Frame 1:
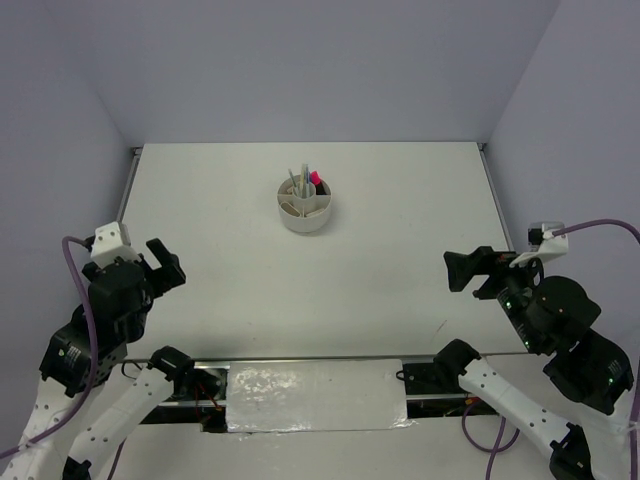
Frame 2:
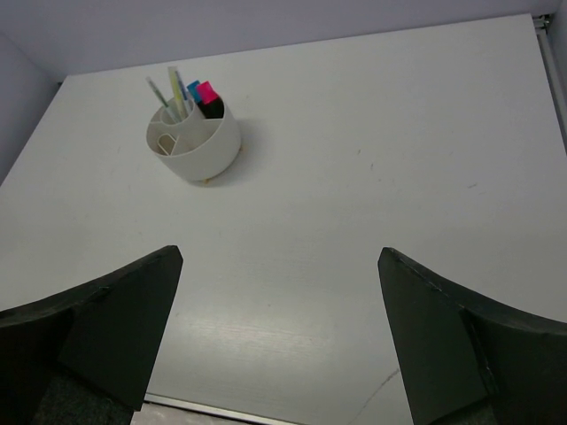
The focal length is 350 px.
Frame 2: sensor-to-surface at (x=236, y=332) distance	19 inches
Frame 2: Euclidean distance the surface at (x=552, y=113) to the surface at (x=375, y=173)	11 inches
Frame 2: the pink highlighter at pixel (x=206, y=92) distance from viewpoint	23 inches
